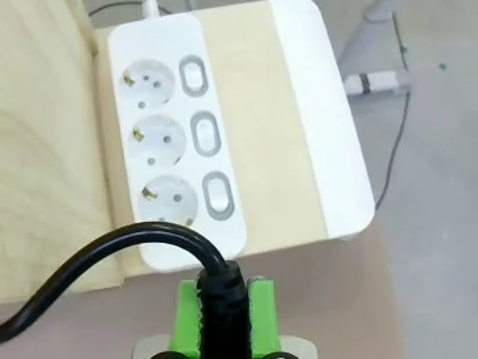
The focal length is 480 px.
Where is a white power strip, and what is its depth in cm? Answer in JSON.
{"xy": [182, 182], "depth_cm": 30.2}
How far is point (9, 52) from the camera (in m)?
0.167
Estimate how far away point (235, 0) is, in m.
1.436
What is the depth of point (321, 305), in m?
0.371
